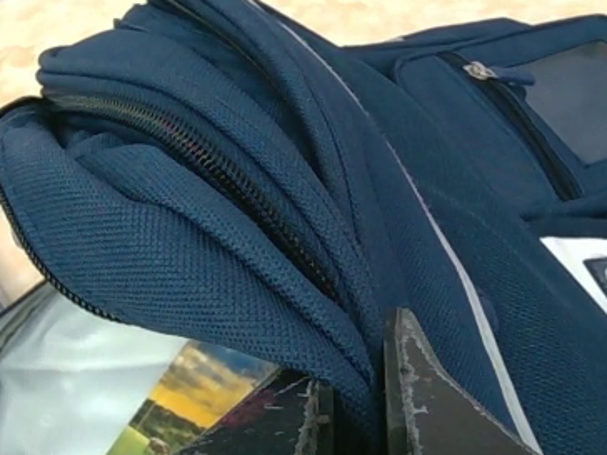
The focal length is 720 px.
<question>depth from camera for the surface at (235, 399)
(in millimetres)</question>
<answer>366</answer>
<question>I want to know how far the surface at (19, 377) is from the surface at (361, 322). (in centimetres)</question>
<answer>32.0</answer>
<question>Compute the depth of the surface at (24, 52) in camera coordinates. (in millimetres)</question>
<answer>627</answer>
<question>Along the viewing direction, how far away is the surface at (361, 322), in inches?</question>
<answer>4.9</answer>
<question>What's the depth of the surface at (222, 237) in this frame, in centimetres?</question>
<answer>12.3</answer>
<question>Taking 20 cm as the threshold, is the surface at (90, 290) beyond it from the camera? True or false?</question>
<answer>false</answer>
